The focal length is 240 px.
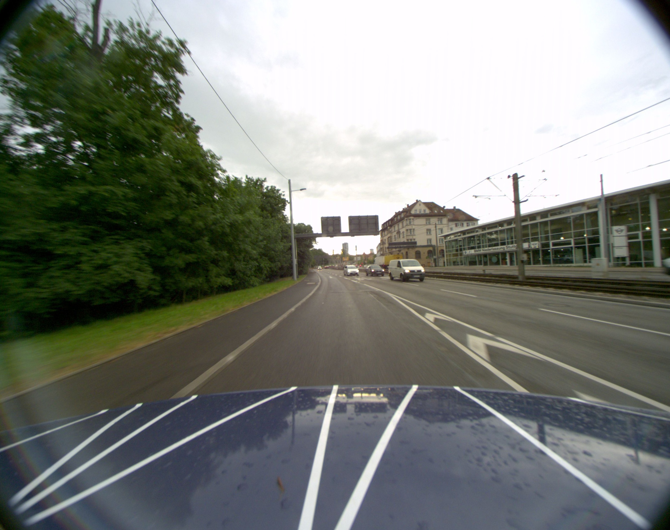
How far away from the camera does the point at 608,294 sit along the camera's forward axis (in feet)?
31.7

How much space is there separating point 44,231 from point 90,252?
1.27 m

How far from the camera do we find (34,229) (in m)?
7.80

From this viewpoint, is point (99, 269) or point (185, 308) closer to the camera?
point (99, 269)

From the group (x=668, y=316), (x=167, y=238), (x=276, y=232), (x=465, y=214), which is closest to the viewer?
(x=668, y=316)

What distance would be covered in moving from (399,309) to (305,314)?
3.33 meters

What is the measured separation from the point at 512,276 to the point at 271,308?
19294 millimetres

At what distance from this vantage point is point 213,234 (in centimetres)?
1205

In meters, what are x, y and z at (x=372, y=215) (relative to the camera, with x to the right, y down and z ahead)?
(5.01, -7.19, 32.27)

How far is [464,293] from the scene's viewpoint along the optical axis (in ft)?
38.6

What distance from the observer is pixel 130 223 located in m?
10.7

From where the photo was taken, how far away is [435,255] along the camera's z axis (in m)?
60.7

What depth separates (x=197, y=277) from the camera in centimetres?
1324

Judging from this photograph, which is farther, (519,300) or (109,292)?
(519,300)

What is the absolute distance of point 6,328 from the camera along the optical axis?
7.42 meters

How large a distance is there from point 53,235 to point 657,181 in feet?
154

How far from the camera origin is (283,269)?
31881 mm

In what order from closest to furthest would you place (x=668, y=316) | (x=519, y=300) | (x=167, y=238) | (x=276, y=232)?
(x=668, y=316) → (x=519, y=300) → (x=167, y=238) → (x=276, y=232)

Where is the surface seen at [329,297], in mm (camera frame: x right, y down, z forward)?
(-325, 1560, 12172)

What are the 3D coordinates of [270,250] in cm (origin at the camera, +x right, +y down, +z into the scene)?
(-675, -173, 2410)

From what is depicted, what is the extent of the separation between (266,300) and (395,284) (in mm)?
10456

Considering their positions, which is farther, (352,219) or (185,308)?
(352,219)

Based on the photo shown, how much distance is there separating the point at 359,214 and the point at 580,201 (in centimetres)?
2813
